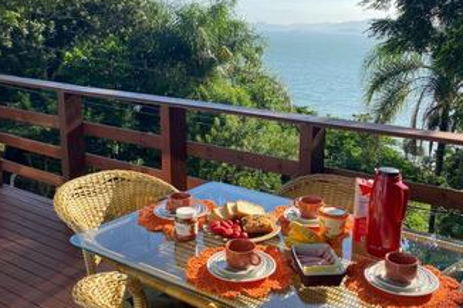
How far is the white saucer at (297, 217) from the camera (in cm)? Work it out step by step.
Edges: (284, 211), (318, 226)
Real size ≈ 13.0 cm
Size in pixels = sqrt((318 - 284)^2 + (226 - 211)^2) = 37 px
Focal length ≈ 530 px
Distance from the camera = focal length * real size / size in pixels = 530 * 13.0 / 37 = 186.2 cm
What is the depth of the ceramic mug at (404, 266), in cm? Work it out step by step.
Edges: (384, 264), (419, 264)
Real size ≈ 9.1 cm
Size in pixels = 419 - 384 = 35 px
Distance from the camera = focal length * real size / size in pixels = 530 * 9.1 / 35 = 137.8 cm
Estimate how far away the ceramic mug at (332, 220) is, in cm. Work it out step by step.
Edges: (333, 206), (333, 239)
Real size ≈ 10.3 cm
Size in pixels = 239 - 206 = 33 px
Distance from the camera = focal length * real size / size in pixels = 530 * 10.3 / 33 = 165.4 cm
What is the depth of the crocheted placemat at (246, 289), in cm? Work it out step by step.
Edges: (185, 274), (292, 271)
Real size ≈ 28.9 cm
Size in pixels = sqrt((292 - 185)^2 + (274 - 271)^2) = 107 px
Distance from the camera = focal length * real size / size in pixels = 530 * 28.9 / 107 = 143.1 cm
